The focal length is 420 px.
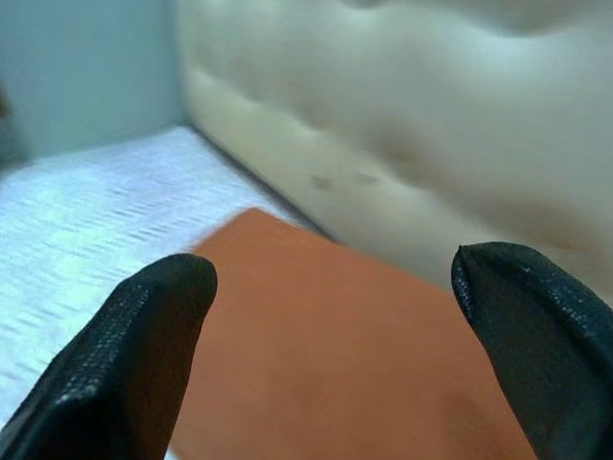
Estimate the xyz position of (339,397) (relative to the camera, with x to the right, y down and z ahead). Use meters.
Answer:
(0.022, 0.112, 0.276)

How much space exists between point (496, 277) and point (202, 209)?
61.5cm

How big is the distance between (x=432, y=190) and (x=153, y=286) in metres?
0.344

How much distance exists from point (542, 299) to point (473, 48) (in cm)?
29.0

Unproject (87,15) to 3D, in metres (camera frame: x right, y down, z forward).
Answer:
(-0.408, -0.399, 0.775)

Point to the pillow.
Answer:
(337, 355)

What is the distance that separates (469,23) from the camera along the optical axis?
0.999ft

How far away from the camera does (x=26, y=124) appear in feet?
2.641

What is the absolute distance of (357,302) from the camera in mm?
347

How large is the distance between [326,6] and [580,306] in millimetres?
456

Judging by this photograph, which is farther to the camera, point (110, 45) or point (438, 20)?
point (110, 45)

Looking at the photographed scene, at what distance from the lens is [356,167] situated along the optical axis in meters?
0.475

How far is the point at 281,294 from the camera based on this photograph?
13.93 inches

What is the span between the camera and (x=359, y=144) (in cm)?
45.9

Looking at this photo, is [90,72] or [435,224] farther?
[90,72]

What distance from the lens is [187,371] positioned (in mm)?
87

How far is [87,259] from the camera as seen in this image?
0.555 m

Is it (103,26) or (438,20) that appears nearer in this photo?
(438,20)
